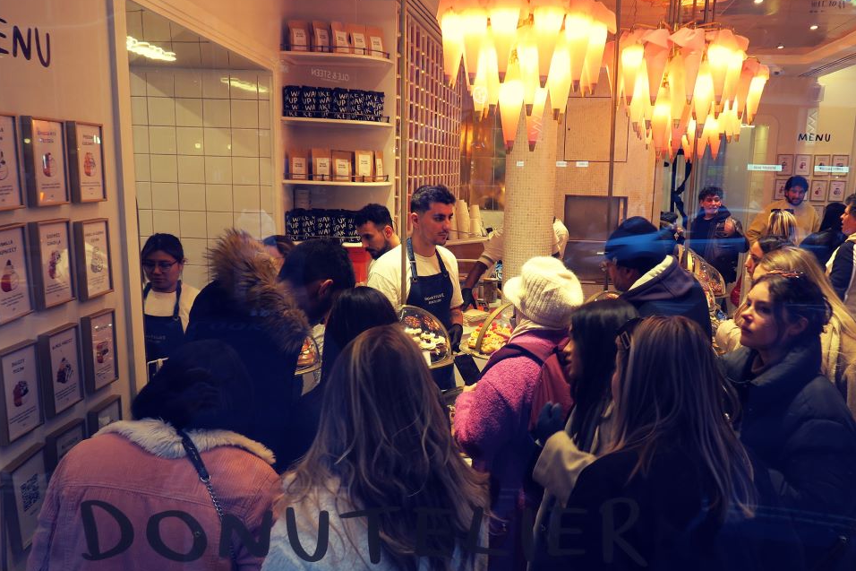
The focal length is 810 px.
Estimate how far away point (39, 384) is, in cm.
310.0
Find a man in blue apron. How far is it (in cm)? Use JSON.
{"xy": [427, 266], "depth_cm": 353.4}
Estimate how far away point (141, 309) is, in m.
3.540
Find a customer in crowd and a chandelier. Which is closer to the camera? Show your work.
Customer in crowd: pixel (255, 333), depth ≈ 312.8 cm
Chandelier: pixel (526, 49), depth ≈ 358.6 cm
Comparison: 312.8 < 358.6
Answer: customer in crowd
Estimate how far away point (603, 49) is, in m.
3.509
